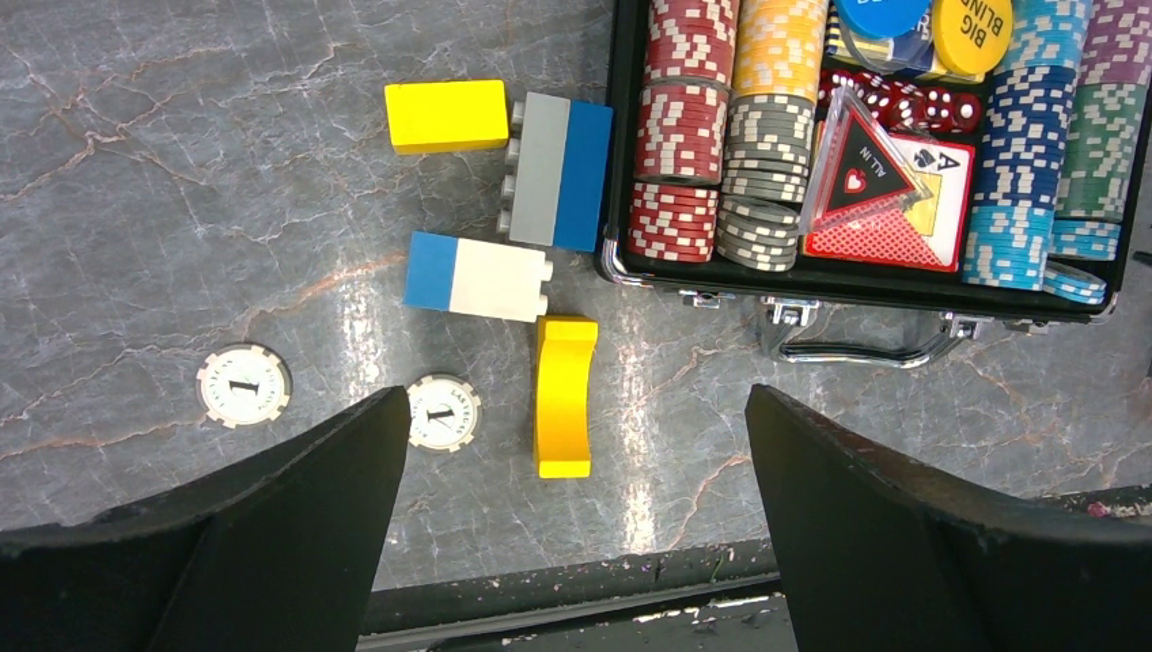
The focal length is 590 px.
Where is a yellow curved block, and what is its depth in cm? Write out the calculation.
Position in the image: (565, 345)
Endpoints: (561, 476), (568, 316)
Apparent span = √((568 − 561)² + (476 − 316)²) = 160 px
Actual span ≈ 7.6 cm
Distance = focal length × actual span ÷ apparent span = 590 × 7.6 ÷ 160 = 28.0 cm
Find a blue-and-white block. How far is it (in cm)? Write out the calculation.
Position in the image: (473, 277)
Endpoints: (408, 268), (540, 287)
Apparent span = √((540 − 408)² + (287 − 268)²) = 133 px
Actual span ≈ 5.6 cm
Distance = focal length × actual span ÷ apparent span = 590 × 5.6 ÷ 133 = 24.8 cm
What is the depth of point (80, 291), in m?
0.250
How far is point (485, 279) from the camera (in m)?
0.254
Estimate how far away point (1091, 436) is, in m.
0.378
